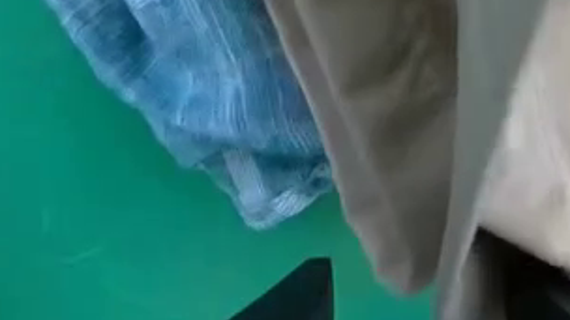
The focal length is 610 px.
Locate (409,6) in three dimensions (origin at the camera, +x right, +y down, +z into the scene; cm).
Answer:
(2.0, -2.4, 9.5)

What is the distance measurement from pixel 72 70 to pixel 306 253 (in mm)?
104

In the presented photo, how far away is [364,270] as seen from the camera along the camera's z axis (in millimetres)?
235

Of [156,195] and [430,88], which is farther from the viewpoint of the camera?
[156,195]

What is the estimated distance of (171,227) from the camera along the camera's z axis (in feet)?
0.73

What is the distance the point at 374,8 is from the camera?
9.5 centimetres

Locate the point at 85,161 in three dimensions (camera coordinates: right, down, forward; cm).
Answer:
(-6.7, 0.1, 21.7)

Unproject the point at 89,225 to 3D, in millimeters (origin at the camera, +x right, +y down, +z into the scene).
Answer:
(-67, 23, 219)

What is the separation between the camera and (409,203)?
0.10 m

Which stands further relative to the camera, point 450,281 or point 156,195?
point 156,195

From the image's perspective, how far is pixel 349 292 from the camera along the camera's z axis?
235 mm

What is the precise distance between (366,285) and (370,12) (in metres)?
0.16

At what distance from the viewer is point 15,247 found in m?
0.22

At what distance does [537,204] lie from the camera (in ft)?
0.28

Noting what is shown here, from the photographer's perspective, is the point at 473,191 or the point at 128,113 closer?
the point at 473,191

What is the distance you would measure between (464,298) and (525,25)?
47mm

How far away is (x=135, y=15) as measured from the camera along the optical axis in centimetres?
15.7

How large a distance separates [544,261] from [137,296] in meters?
0.17

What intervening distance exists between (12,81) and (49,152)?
0.084 feet

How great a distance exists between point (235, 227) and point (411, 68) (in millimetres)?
141

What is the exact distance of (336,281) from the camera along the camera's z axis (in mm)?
234
